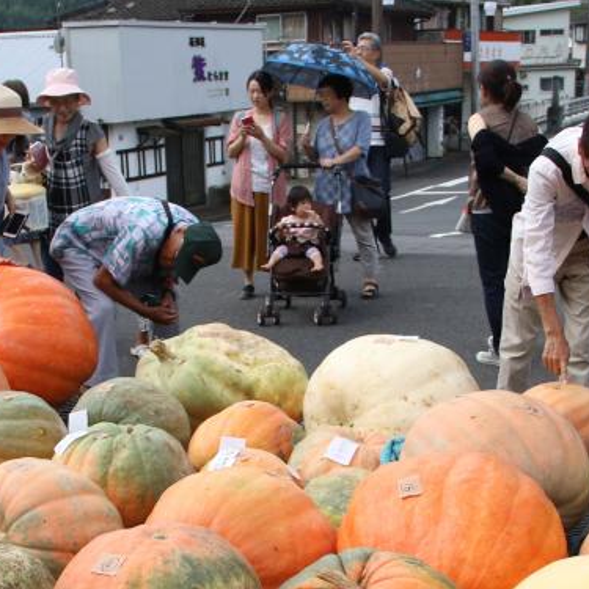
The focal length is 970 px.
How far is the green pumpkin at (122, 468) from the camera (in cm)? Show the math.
Edge pixels: (68, 434), (151, 512)
Real span ≈ 30.8 cm
Span in pixels = √((151 - 68)² + (512 - 434)²) = 114 px
Depth = focal length · real span / span in pixels = 970 · 30.8 / 114 = 262.1 cm
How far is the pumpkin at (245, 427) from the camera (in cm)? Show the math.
Edge pixels: (188, 441), (301, 431)
Real span ≈ 37.3 cm
Span in pixels = √((301 - 188)² + (441 - 431)²) = 113 px
Depth = focal length · real span / span in pixels = 970 · 37.3 / 113 = 320.2 cm
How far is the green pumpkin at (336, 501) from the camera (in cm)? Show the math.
Edge pixels: (366, 470), (334, 526)
Real span ≈ 17.4 cm
Span in pixels = √((366 - 334)² + (526 - 470)²) = 64 px
Depth = focal length · real span / span in pixels = 970 · 17.4 / 64 = 263.7 cm
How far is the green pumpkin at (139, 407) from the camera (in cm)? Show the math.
Edge pixels: (75, 404), (191, 430)
Real span ≈ 38.9 cm
Span in pixels = √((191 - 75)² + (430 - 404)²) = 119 px
Depth = focal length · real span / span in pixels = 970 · 38.9 / 119 = 317.1 cm
